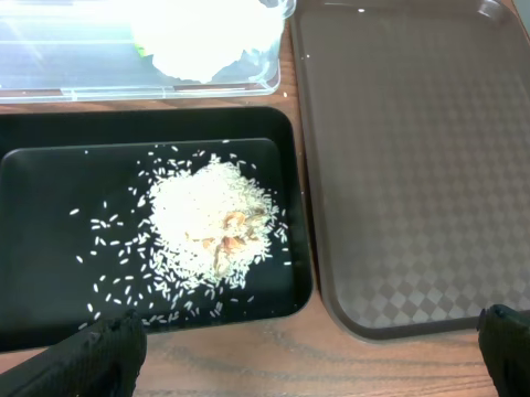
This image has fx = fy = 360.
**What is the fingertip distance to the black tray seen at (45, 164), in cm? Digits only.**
33.3

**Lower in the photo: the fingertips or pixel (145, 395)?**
pixel (145, 395)

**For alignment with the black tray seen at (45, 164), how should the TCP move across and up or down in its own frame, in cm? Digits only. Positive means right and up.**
-23.7, -4.1

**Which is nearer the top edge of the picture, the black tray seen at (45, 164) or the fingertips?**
the black tray seen at (45, 164)

